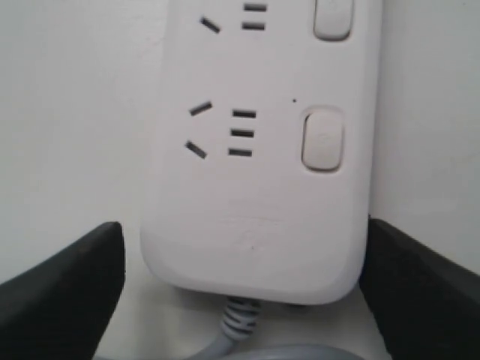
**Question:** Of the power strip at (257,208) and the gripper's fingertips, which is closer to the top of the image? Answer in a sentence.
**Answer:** The power strip at (257,208) is closer to the top edge than the gripper's fingertips.

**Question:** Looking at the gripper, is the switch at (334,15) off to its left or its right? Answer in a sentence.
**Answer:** With the gripper as reference, the switch at (334,15) sits to the right.

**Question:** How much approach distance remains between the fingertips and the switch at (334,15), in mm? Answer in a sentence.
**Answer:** Along the tool axis, the switch at (334,15) sits beyond the tool tip by 26 mm.

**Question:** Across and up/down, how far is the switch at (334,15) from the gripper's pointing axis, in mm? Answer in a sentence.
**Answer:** The in-plane displacement from the gripper axis to the switch at (334,15) amounts to 29 mm to the right and 74 mm up.

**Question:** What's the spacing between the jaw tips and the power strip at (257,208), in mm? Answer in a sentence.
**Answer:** From the fingertips, the distance to the power strip at (257,208) comes to 21 mm.

